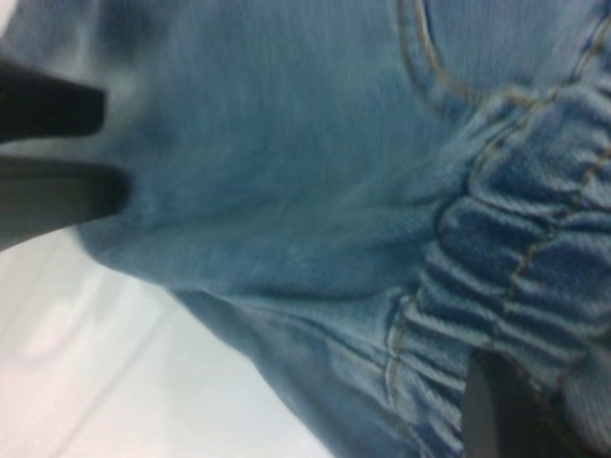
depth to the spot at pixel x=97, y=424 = 350 mm.
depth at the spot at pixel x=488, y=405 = 103 mm.
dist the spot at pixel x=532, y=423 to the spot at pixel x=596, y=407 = 24 mm.
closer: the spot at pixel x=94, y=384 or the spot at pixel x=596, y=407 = The spot at pixel x=596, y=407.
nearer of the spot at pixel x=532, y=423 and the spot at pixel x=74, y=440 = The spot at pixel x=532, y=423.
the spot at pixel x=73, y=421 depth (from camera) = 364 mm.
